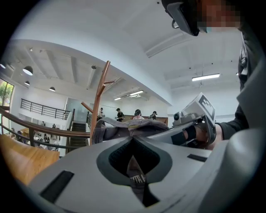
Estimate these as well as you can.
In this image, is pixel column 119, row 75 over 2.6 metres away from the camera? Write 1 for yes and 0 for no.
0
In this image, is the coat rack at column 96, row 103 over 0.69 metres away from the camera? Write 1 for yes and 0 for no.
0
In this image, is the cap at column 128, row 127 over 0.05 metres away from the camera? Write 1 for yes and 0 for no.
1
